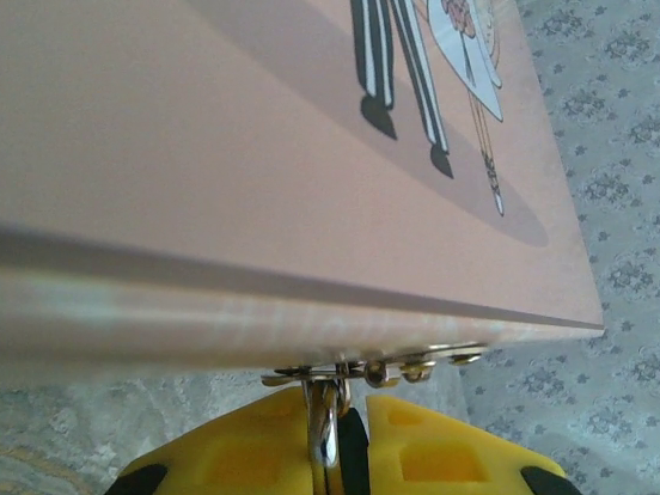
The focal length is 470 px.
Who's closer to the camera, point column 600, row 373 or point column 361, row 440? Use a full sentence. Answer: Weighing point column 600, row 373 against point column 361, row 440 for camera distance, the nearer is point column 361, row 440.
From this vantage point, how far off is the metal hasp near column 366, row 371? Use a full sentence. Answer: The metal hasp near column 366, row 371 has a depth from the camera of 7.8cm.
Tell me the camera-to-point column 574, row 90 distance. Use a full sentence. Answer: Point column 574, row 90 has a depth from the camera of 61.0cm.
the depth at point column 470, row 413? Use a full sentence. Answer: The distance between the lens and point column 470, row 413 is 64.6cm.
